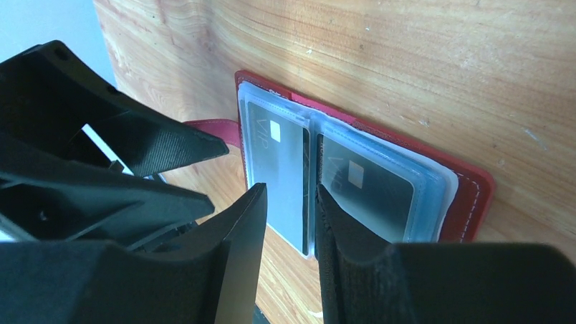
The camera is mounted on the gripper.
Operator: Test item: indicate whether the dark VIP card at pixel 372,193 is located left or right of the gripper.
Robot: Right.
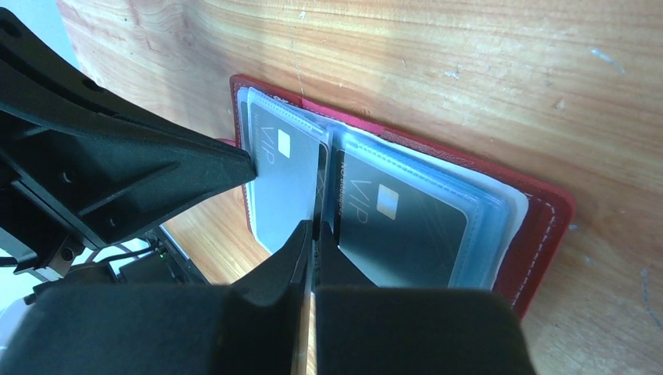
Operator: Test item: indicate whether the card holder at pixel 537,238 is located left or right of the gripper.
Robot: Right.
